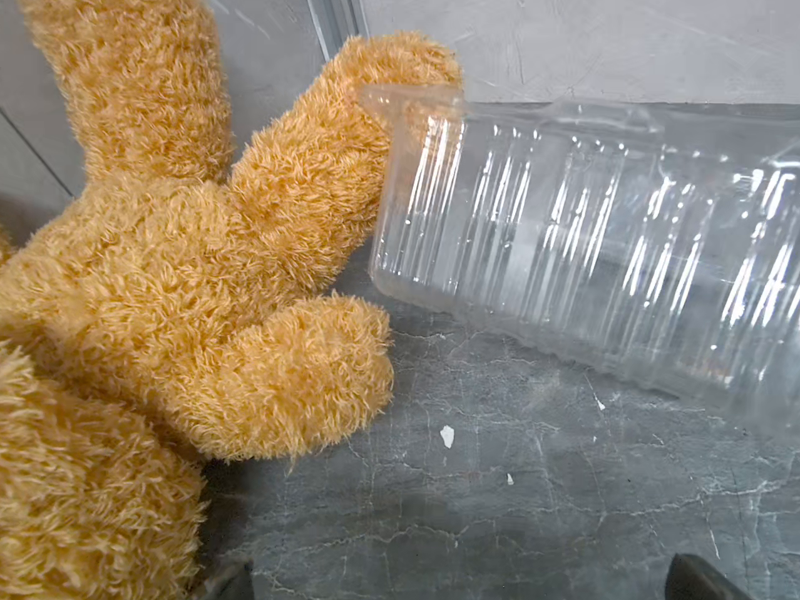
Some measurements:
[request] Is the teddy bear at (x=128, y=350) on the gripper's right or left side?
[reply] left
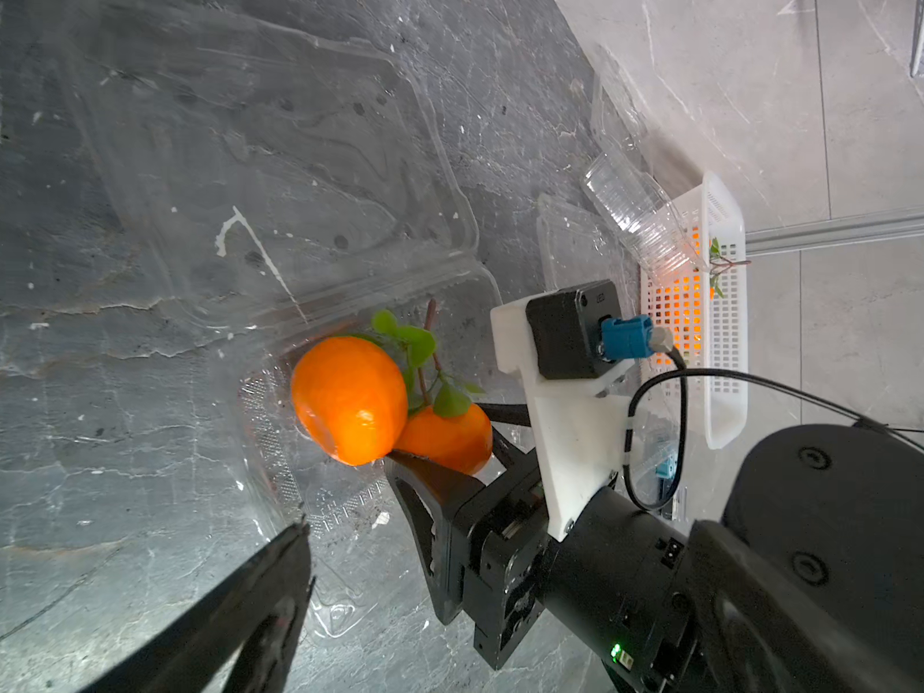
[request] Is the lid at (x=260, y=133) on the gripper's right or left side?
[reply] left
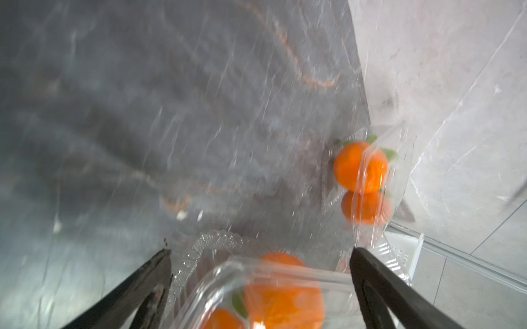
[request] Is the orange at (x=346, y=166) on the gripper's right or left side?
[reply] right
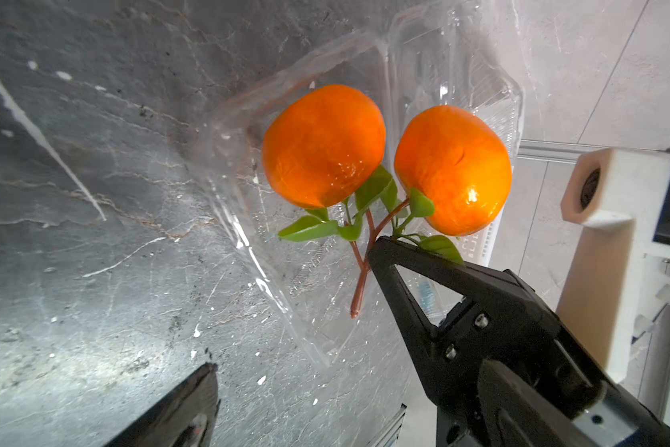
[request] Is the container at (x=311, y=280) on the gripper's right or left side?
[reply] left
